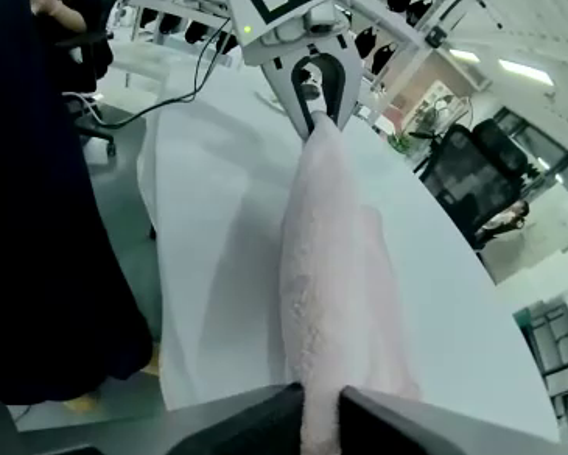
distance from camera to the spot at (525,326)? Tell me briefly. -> It's roughly 181.0cm from the lens.
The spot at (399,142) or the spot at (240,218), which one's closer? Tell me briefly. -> I'd say the spot at (240,218).
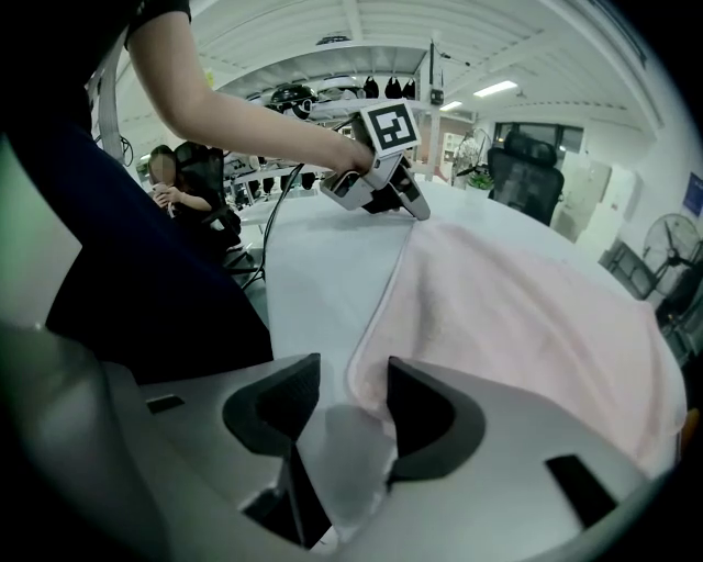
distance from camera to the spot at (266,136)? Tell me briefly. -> It's roughly 16.0cm from the lens.
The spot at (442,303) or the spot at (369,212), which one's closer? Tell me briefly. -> I'd say the spot at (442,303).
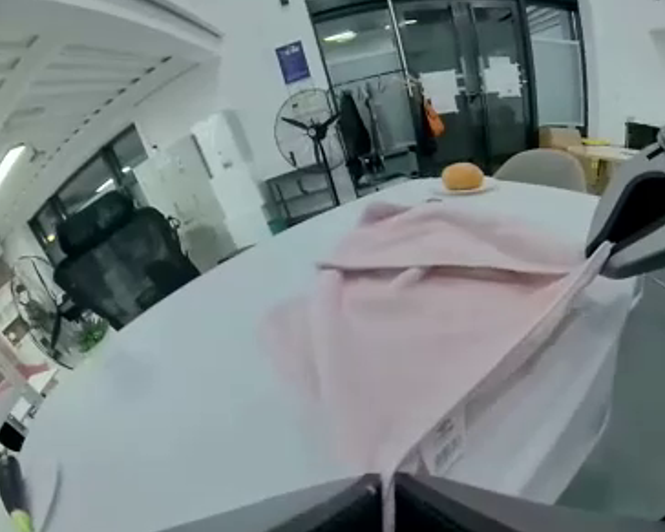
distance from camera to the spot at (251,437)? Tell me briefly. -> It's roughly 18.9cm from the lens.
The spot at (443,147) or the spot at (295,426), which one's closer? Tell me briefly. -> I'd say the spot at (295,426).
